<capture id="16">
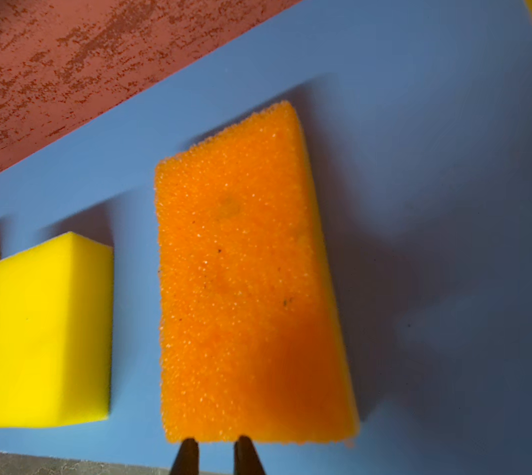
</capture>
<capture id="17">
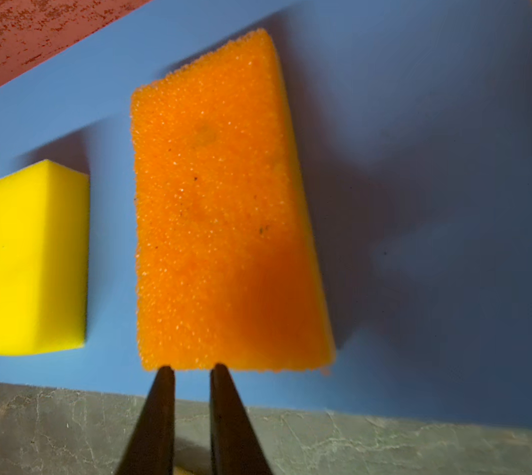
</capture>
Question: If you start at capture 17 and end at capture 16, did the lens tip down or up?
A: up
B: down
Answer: A

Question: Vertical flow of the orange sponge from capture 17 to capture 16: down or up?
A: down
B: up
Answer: A

